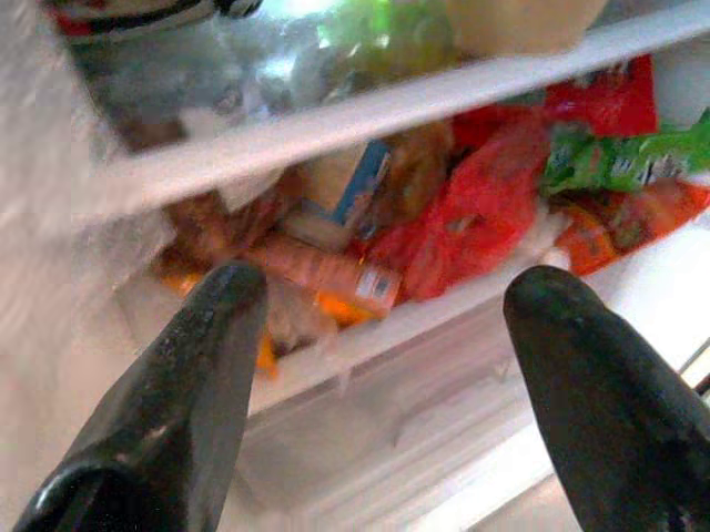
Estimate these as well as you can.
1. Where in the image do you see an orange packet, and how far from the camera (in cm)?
x=333, y=278, 37.7 centimetres
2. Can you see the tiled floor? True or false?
false
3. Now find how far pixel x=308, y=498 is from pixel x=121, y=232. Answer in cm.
45.7 centimetres
